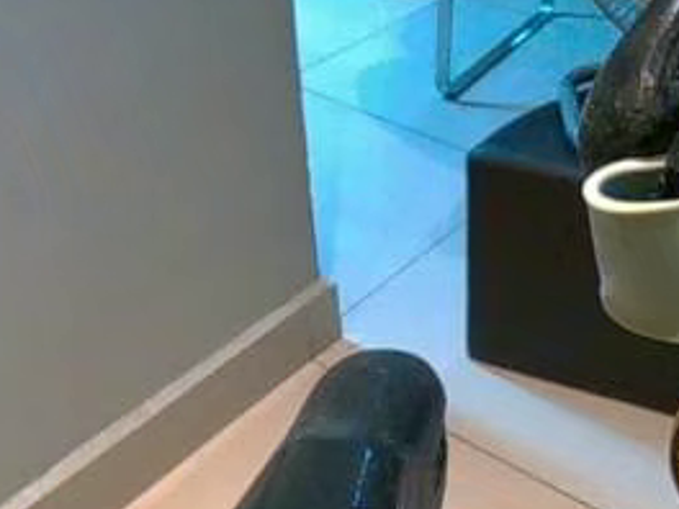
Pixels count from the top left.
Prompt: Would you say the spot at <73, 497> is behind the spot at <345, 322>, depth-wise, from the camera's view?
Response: no

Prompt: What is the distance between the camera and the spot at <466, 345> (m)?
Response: 1.32

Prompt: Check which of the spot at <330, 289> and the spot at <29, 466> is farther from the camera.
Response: spot at <330, 289>

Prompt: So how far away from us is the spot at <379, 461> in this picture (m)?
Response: 0.08

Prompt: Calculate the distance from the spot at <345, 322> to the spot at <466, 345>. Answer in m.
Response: 0.17

